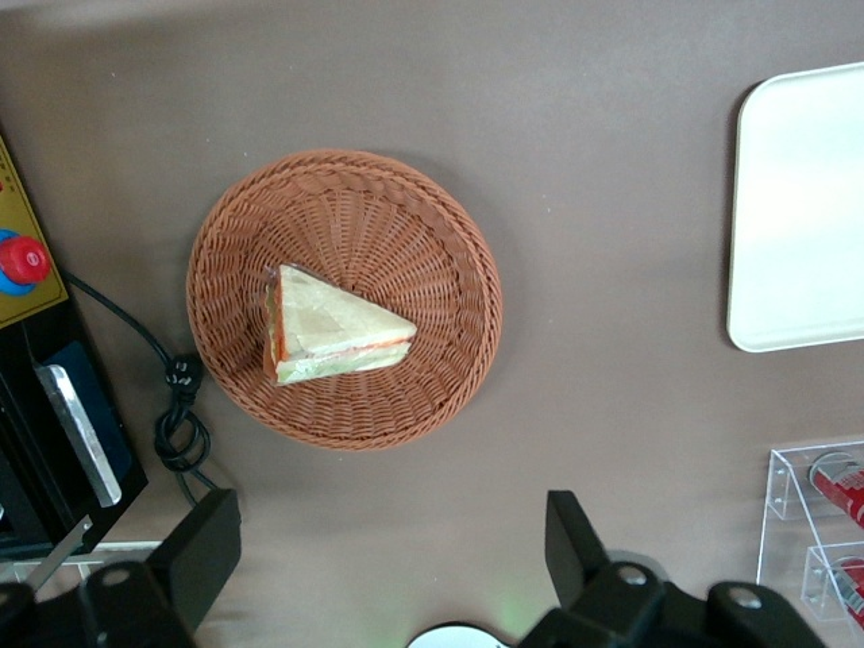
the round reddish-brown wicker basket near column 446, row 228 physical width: 0.291 m
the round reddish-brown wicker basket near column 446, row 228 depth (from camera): 0.473 m
